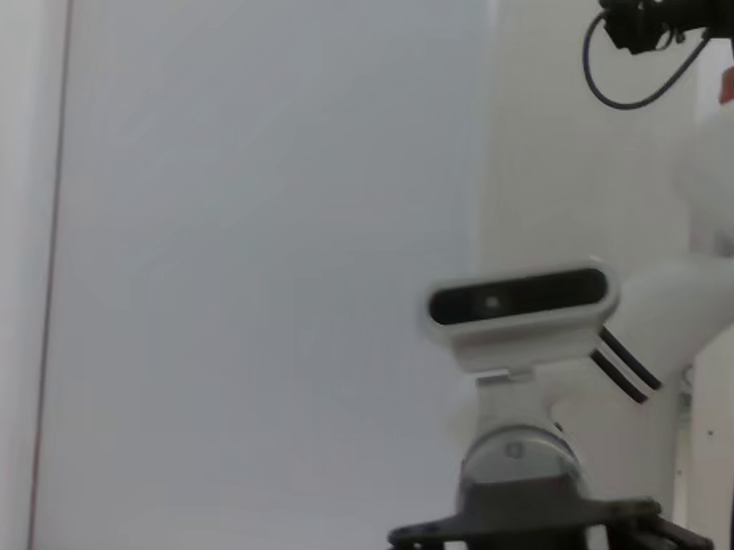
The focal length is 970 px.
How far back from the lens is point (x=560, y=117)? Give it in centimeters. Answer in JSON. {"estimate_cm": 189.3}
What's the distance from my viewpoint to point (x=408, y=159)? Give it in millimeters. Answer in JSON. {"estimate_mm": 877}
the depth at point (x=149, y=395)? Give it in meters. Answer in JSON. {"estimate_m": 0.919}
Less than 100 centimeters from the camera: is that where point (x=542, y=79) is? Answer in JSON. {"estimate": false}
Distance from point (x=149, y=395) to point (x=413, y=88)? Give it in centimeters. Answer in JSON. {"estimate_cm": 37.3}
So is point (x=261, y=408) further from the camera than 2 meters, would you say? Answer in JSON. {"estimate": false}
